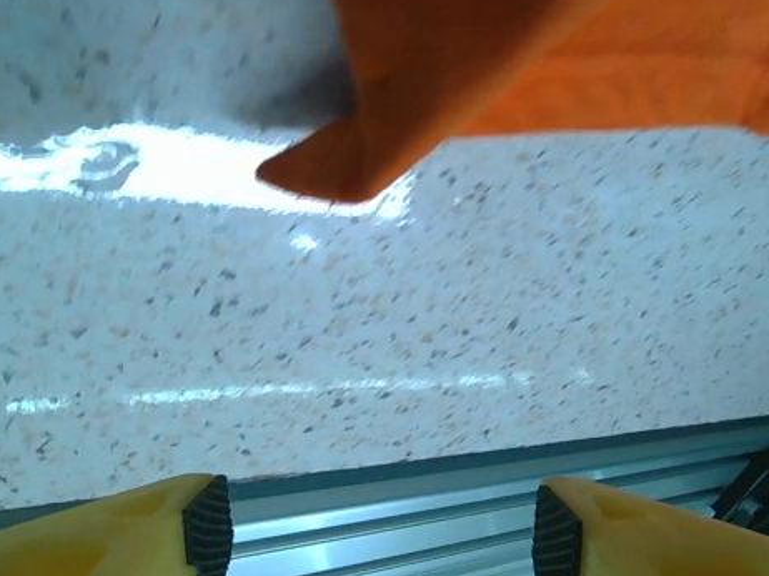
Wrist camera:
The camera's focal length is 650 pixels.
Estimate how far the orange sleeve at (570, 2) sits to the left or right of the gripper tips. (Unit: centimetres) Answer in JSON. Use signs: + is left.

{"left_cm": -3.5}

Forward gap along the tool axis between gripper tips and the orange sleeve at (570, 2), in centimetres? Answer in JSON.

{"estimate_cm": 6.2}

